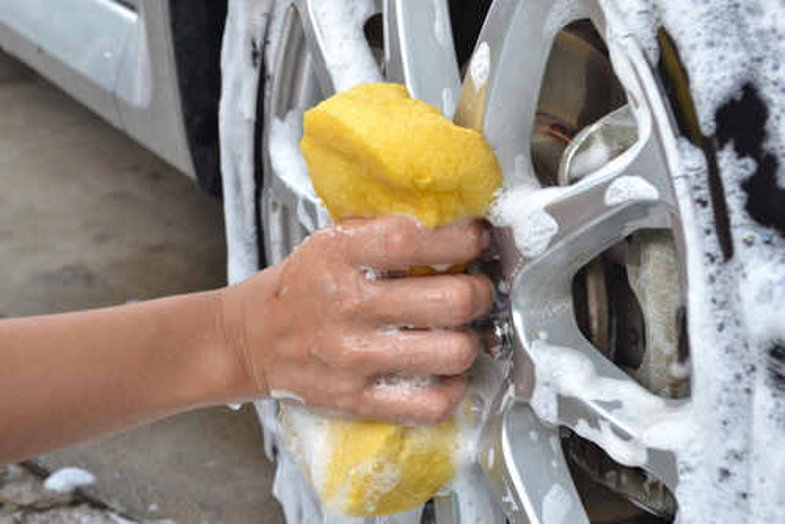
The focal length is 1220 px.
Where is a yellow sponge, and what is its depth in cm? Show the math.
Location: (369, 184)
Opposite edges: (379, 513), (397, 87)
Apparent size = √((397 - 379)² + (513 - 87)²) = 426 px
Real size ≈ 20.0 cm
Distance = focal length × real size / apparent size = 1220 × 20.0 / 426 = 57.3 cm
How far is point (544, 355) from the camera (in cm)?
55.8
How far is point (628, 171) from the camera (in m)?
0.50
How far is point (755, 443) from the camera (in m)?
0.47
